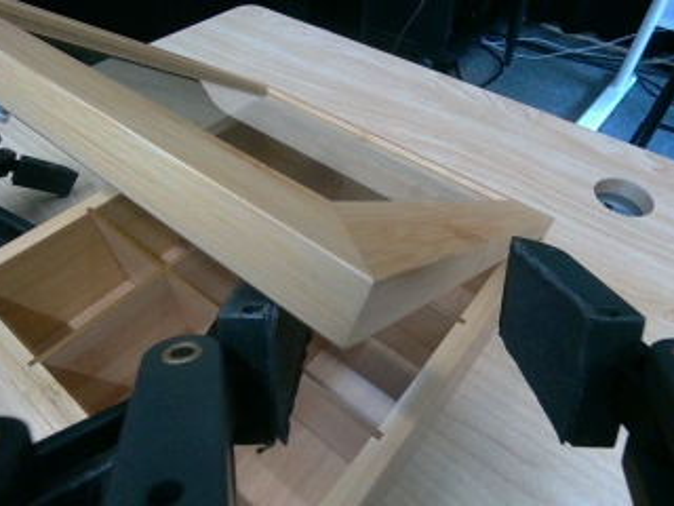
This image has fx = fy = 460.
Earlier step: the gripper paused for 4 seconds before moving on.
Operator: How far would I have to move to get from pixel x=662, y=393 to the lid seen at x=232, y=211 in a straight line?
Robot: Approx. 2.8 inches.
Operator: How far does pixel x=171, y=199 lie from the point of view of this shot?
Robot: Approx. 3.6 inches.
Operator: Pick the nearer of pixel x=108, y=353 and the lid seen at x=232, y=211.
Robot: The lid seen at x=232, y=211.
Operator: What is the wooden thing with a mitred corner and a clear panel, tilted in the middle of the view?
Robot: A box lid.
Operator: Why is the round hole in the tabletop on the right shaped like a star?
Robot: It isn't a star; it's round.
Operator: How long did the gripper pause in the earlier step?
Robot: The gripper paused for 4 seconds.
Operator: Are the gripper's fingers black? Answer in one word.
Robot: Yes
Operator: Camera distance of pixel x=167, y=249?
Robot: Approx. 13.0 inches.
